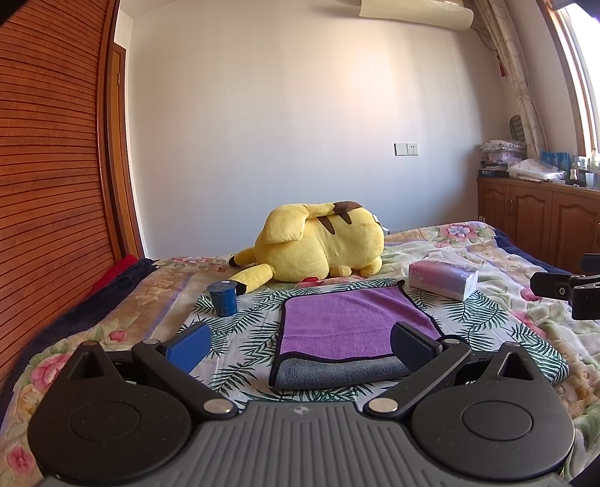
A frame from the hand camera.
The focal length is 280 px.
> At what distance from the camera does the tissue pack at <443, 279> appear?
That's 56 centimeters.
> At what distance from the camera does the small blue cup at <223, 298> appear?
That's 57 centimeters.
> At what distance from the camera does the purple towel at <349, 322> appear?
That's 51 centimeters.
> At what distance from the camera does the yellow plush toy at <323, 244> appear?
That's 79 centimeters.
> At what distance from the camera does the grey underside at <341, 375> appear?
That's 35 centimeters.
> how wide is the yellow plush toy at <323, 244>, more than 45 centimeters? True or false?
false
